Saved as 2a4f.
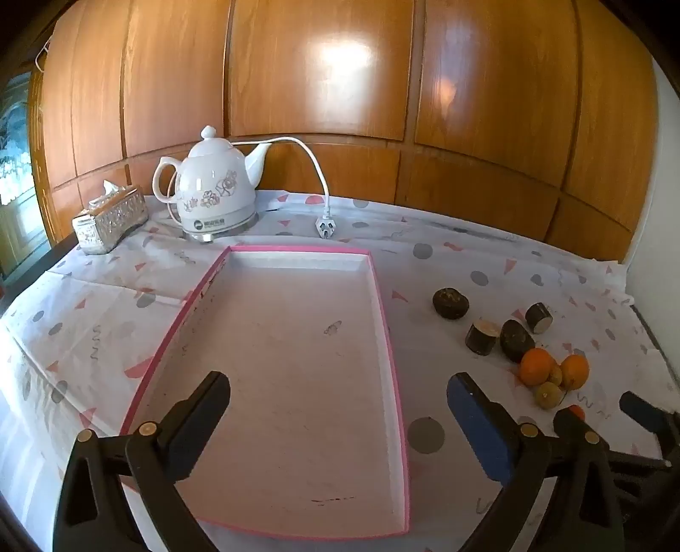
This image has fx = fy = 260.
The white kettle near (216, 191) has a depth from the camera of 360 mm.
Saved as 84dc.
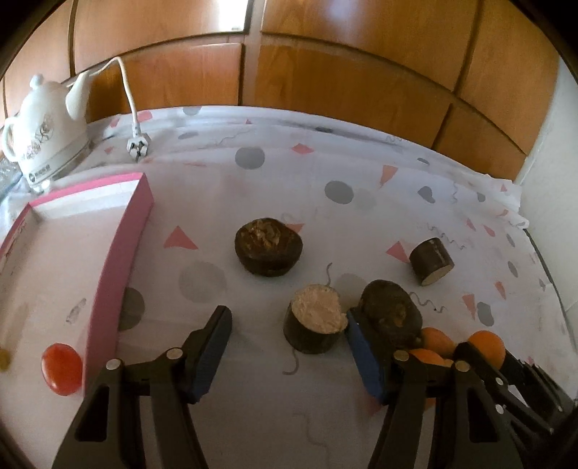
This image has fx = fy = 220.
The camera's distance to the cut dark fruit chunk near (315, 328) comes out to 103 mm.
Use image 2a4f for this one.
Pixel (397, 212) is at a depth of 490 mm.
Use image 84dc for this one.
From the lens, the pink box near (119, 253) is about 108 mm away.
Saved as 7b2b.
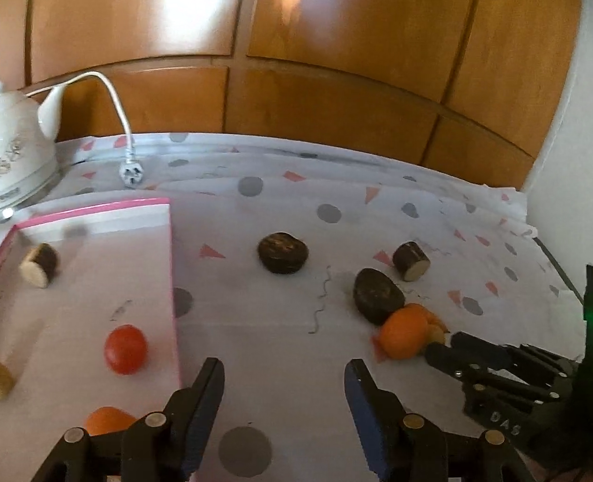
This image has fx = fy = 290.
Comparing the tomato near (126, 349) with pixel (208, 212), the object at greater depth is pixel (208, 212).
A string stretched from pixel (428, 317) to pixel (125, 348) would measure 235 mm.
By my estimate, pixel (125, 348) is 134 mm from the camera.
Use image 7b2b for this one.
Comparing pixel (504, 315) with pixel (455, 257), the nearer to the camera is pixel (504, 315).
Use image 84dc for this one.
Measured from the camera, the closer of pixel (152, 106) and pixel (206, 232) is pixel (206, 232).
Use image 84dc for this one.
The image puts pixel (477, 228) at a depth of 241 mm.
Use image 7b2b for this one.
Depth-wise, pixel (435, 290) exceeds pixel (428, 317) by 54 mm.
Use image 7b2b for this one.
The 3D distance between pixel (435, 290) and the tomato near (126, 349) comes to 289 mm.
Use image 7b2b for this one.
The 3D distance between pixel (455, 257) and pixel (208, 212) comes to 313 mm.
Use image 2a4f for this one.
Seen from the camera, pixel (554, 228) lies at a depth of 450 mm.
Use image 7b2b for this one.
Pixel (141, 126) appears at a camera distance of 405 mm.
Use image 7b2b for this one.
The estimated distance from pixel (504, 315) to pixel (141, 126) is 594 mm.
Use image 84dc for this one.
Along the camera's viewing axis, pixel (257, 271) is 139 mm out.
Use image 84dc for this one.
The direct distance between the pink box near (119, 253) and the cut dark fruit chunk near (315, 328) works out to 122 mm.
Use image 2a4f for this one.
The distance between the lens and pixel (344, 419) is 175 mm.
